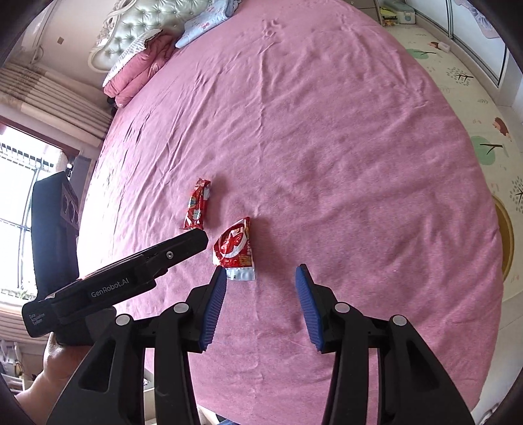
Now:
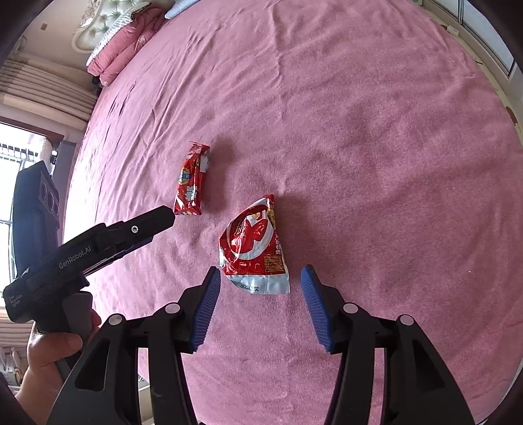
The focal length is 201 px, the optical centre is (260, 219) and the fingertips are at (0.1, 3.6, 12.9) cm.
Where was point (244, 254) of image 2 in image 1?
[227, 254]
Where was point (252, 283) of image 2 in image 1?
[232, 273]
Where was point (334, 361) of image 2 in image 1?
[289, 335]
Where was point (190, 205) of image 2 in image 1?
[196, 223]
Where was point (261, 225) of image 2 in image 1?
[239, 236]
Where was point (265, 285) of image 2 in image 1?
[240, 274]
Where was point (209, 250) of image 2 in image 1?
[208, 255]
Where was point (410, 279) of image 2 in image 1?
[341, 274]
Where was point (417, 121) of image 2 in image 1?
[355, 158]
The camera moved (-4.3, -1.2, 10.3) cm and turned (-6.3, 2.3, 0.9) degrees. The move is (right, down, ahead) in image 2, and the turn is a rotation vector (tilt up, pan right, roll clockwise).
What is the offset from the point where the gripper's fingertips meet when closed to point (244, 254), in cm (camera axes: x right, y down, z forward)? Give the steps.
In image 1: (227, 254)
Lens distortion: small
Without the rotation = (227, 254) rotated by (6.3, -2.3, -0.9) degrees = (220, 232)
Disparity in x = 220 - 244 = -24 px
Pixels from centre = 220 - 260 = -40 px
Depth = (focal length · move right - pixels from centre · move ahead) / disparity = (201 · (-4.3) - (-40) · 10.3) / (-24) = (-864.3 - (-412)) / (-24) = -452.3 / (-24) = 18.8 cm
Right of the camera = (x - centre x) · depth / focal length = (244 - 260) · 18.8 / 201 = -1.5 cm
Down from the camera = (y - centre y) · depth / focal length = (254 - 219) · 18.8 / 201 = 3.3 cm
Offset = (right, down, depth) - fingertips = (-1.5, 3.3, 18.8) - (0.1, 3.6, 12.9) = (-1.6, -0.3, 5.9) cm
Between the fingers? no
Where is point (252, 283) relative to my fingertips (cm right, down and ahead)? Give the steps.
In image 1: (232, 273)
Lens distortion: small
Without the rotation = (232, 273) rotated by (6.3, -2.3, -0.9) degrees = (225, 251)
Disparity in y = 251 - 283 = -32 px
Pixels from centre = 251 - 219 = 32 px
Depth = (focal length · move down - pixels from centre · move ahead) / disparity = (201 · (-1.2) - 32 · 10.3) / (-32) = (-241.2 - 329.6) / (-32) = -570.8 / (-32) = 17.8 cm
Right of the camera = (x - centre x) · depth / focal length = (252 - 260) · 17.8 / 201 = -0.7 cm
Down from the camera = (y - centre y) · depth / focal length = (283 - 219) · 17.8 / 201 = 5.7 cm
Offset = (right, down, depth) - fingertips = (-0.7, 5.7, 17.8) - (0.1, 3.6, 12.9) = (-0.8, 2.1, 4.9) cm
Between the fingers? no
